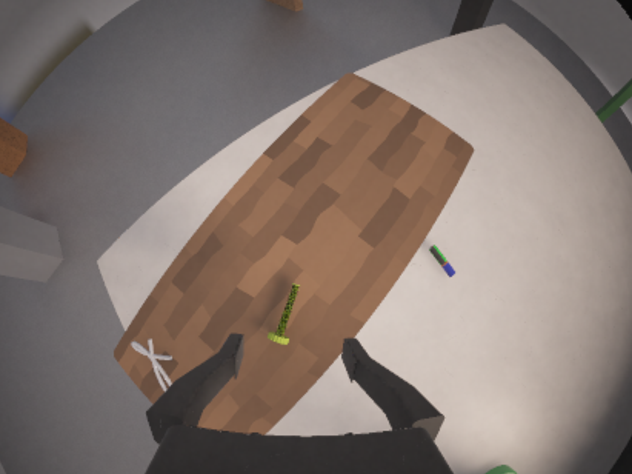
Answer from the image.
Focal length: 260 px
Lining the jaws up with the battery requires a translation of one hundred eighty millimetres right and forty-four millimetres up.
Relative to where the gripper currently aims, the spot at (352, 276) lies seventy-two millimetres right and twenty-three millimetres up.
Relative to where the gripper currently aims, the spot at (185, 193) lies one hundred forty-nine millimetres left and one hundred twenty-eight millimetres up.
